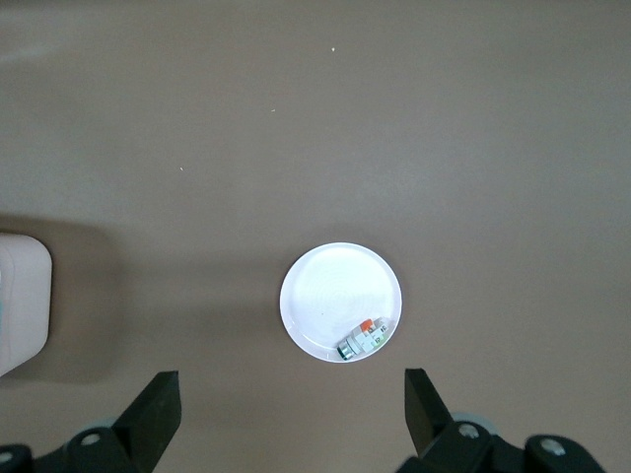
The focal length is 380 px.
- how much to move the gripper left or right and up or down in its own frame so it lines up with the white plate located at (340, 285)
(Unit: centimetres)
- Right by 5.0 cm / down by 6.2 cm.
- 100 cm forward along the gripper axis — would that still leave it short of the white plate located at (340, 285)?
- No.
